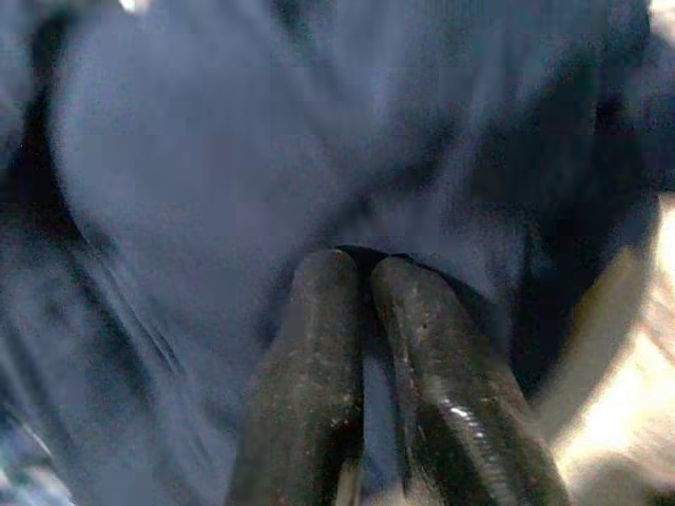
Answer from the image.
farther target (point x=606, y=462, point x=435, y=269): point x=606, y=462
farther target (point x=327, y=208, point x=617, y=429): point x=617, y=429
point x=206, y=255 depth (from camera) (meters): 0.11
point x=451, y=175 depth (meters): 0.09
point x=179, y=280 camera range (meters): 0.11
